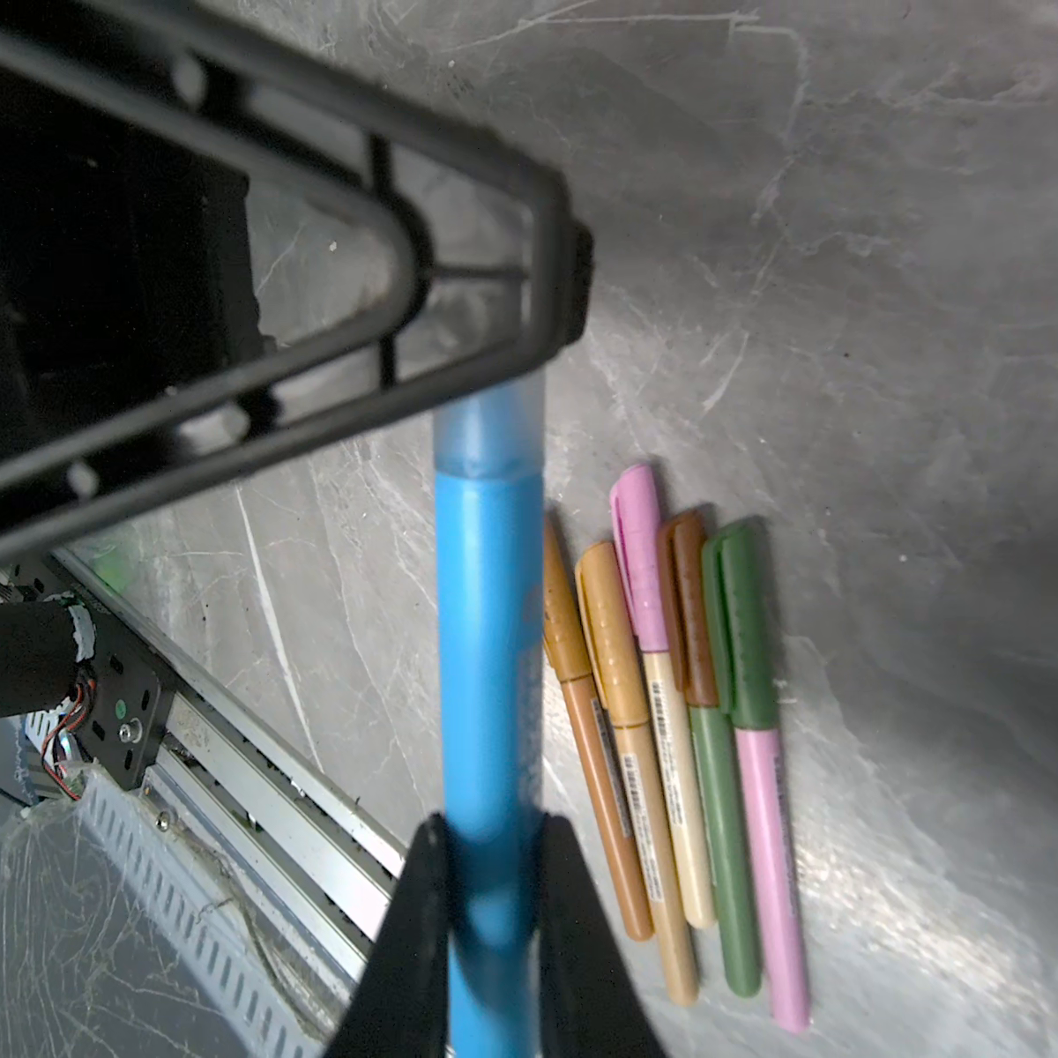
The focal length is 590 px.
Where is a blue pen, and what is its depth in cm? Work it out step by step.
Location: (486, 642)
Opposite edges: (441, 714), (538, 715)
Size in the image = sqrt((538 - 441)^2 + (715 - 714)^2) = 97 px
True size ≈ 1.3 cm
Depth = focal length * true size / size in the image = 590 * 1.3 / 97 = 7.9 cm
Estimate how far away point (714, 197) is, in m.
0.206
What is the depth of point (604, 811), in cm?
19.9
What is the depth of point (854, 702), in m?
0.175
